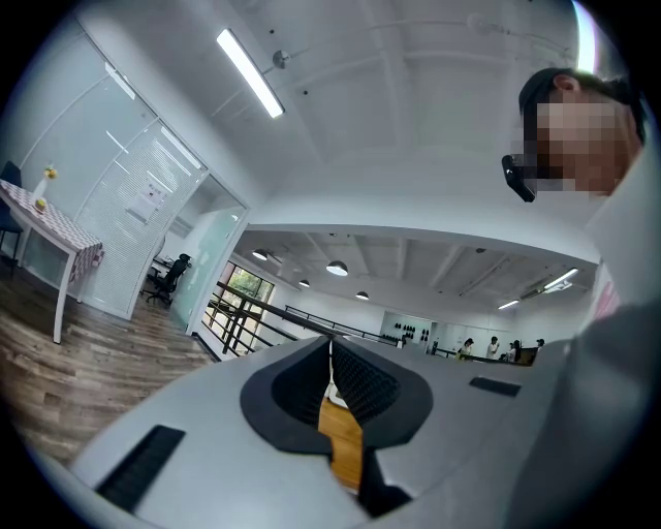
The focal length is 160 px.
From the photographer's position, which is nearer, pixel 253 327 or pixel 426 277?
pixel 426 277

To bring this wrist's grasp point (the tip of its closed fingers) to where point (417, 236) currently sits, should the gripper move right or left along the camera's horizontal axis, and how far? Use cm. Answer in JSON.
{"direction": "right", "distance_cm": 96.5}

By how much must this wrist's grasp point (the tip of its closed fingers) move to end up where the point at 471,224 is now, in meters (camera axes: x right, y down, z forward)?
(1.472, -0.420, 1.155)

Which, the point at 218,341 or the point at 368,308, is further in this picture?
the point at 368,308

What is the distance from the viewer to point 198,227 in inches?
96.39

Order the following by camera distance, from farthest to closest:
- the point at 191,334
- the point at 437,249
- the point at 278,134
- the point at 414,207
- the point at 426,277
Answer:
the point at 426,277, the point at 437,249, the point at 278,134, the point at 191,334, the point at 414,207

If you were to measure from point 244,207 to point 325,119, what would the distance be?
6.869ft

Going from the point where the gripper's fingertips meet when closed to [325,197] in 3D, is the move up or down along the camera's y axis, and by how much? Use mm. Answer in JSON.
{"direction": "up", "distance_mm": 999}

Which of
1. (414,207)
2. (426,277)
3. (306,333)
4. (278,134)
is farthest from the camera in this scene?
(306,333)

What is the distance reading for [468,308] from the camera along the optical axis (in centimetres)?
531.9

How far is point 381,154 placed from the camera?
2.326 m

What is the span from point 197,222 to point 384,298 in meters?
7.298

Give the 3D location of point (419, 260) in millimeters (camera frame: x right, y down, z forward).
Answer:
(3172, 32, 4985)

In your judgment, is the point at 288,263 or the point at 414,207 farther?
the point at 288,263

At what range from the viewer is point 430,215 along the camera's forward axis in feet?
4.916

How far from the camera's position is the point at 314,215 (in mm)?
2158

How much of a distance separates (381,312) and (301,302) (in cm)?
420.0

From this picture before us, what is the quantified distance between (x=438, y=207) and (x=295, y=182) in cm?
248.7

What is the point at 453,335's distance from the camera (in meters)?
5.418

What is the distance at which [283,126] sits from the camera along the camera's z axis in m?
2.171

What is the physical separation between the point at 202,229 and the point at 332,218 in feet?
8.466

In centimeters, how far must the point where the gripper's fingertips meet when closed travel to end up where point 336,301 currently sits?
788.2

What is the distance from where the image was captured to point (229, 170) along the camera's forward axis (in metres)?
2.188

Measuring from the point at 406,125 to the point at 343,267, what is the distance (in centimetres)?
302.2

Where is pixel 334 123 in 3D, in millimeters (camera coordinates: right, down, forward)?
(88, -2276, 2104)

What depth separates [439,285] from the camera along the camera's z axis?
582.1 centimetres

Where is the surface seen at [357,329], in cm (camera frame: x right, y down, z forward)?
(135.7, 324.0, 687.0)
